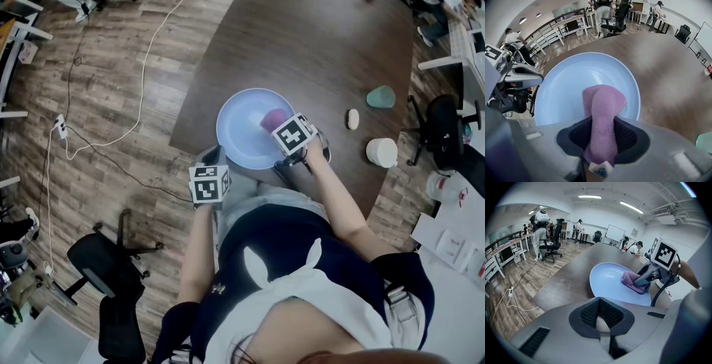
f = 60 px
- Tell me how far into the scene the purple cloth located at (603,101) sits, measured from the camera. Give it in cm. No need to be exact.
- 10 cm.
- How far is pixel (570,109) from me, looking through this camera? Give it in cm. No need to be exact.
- 15 cm.
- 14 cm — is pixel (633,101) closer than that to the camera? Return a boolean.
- True
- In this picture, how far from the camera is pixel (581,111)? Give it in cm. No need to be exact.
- 14 cm.
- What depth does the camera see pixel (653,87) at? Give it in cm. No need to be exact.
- 14 cm.
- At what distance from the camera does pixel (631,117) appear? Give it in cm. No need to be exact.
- 10 cm.
